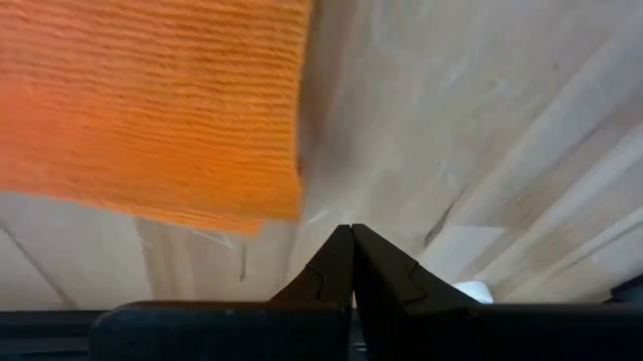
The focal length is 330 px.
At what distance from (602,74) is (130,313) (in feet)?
0.428

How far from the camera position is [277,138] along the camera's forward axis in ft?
0.305

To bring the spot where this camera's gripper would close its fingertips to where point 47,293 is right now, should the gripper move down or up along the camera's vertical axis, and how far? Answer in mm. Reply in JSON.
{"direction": "down", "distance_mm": 37}

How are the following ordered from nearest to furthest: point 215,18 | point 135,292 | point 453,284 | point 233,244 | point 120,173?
point 215,18
point 120,173
point 233,244
point 135,292
point 453,284

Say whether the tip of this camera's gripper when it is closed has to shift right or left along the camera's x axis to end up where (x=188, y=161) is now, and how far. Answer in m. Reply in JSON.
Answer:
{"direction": "left", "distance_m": 0.050}

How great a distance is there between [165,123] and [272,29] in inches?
1.52

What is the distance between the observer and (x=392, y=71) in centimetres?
9.0

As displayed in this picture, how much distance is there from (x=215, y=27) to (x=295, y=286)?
0.194ft

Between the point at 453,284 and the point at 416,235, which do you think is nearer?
the point at 416,235

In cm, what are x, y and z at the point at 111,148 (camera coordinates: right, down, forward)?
(-5.9, -1.0, 9.0)

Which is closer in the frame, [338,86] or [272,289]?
[338,86]

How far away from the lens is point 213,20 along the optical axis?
7.2cm

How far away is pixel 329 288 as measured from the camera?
6.3 cm

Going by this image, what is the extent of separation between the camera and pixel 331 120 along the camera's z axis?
10.0 cm

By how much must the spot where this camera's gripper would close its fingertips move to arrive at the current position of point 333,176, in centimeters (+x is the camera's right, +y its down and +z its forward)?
(-0.7, -2.1, 1.0)

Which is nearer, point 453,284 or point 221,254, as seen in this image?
point 221,254

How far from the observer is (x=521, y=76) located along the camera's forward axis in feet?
0.311

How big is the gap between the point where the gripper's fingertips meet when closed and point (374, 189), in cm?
2.7

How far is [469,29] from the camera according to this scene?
8.3cm

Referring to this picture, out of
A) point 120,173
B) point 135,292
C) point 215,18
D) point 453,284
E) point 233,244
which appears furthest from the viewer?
point 453,284

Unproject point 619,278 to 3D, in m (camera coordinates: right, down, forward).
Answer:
(0.213, 0.069, 0.232)

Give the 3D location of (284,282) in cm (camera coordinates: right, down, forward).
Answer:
(-2.2, 5.5, 18.1)

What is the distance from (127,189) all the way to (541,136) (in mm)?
139

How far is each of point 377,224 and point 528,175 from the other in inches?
2.56

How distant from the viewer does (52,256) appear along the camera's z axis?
0.138 m

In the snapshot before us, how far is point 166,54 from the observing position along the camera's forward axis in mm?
76

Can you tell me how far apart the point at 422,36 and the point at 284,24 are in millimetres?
35
